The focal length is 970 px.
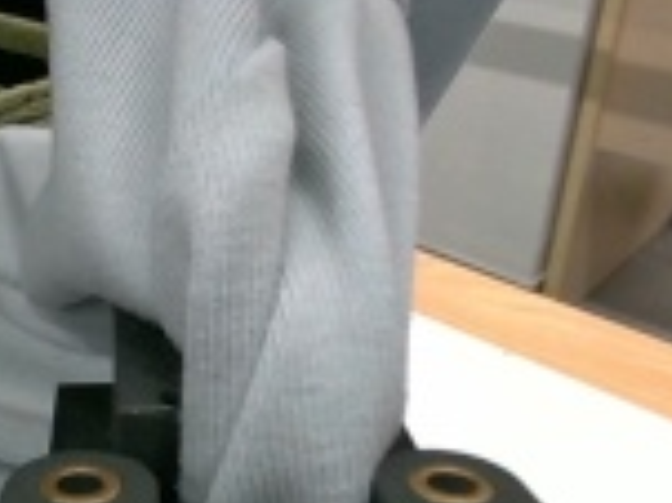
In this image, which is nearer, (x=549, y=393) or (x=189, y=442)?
(x=189, y=442)

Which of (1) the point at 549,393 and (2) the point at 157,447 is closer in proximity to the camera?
(2) the point at 157,447

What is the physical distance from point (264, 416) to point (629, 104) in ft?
4.869

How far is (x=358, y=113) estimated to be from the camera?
0.282 ft

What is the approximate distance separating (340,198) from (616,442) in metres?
0.366

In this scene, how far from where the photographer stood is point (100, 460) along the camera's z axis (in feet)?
0.239

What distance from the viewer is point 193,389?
79mm

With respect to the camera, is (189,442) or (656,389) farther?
(656,389)

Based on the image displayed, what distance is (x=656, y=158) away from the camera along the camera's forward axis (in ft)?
4.910

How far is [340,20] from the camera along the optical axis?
0.291 ft

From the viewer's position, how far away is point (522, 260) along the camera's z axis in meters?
1.617

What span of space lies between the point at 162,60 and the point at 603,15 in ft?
4.702

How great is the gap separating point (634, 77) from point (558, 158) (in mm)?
148

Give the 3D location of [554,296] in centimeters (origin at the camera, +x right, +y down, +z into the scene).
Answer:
(33.3, 7.2, 164.1)

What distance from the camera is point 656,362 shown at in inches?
20.49

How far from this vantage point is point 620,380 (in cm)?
50.4

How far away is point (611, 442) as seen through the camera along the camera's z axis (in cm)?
42.2

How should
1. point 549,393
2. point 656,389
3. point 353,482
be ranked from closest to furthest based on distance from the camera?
point 353,482 < point 549,393 < point 656,389

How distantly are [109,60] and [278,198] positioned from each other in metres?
0.023

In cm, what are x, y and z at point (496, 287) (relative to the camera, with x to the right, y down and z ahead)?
(8.6, 2.0, 57.2)

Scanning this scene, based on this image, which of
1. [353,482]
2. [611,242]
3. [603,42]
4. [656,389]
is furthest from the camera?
[611,242]

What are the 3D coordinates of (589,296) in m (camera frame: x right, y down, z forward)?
(0.413, 0.077, 1.757)
